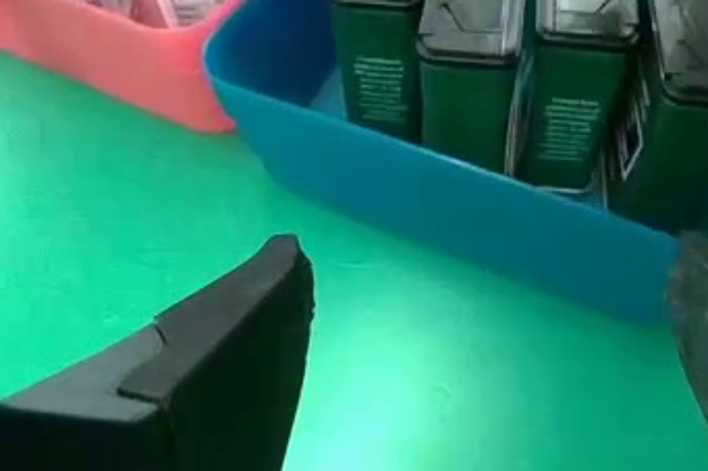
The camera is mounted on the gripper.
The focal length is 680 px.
Suppose I mirror this picture across its vertical axis. Would the blue bin at <528, 231> then appear on the left or right?
Left.

Before grasping, the arm should get the blue bin at <528, 231> into the image centre. Should the camera yaw left or right?
Right.

